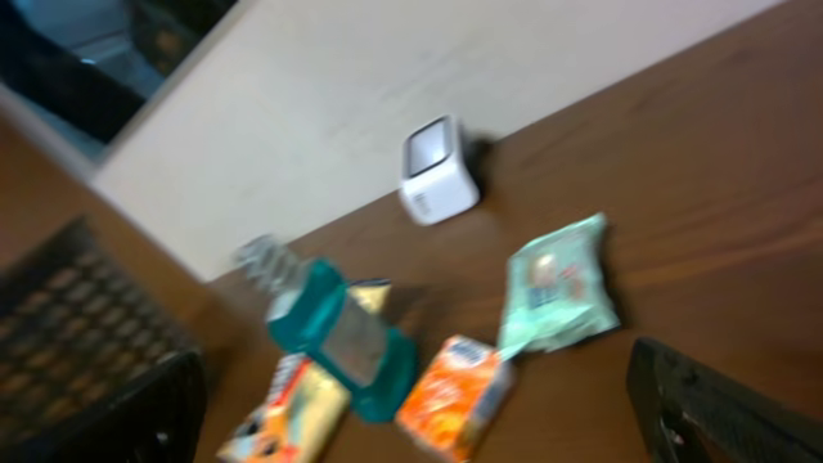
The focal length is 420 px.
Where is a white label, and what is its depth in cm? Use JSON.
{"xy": [355, 341], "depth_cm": 31.8}
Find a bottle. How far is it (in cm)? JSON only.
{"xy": [322, 326], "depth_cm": 29.9}
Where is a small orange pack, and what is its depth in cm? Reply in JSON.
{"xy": [458, 392], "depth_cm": 27.9}
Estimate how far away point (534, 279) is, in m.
0.303
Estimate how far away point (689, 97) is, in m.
0.403
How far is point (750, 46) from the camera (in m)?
0.402
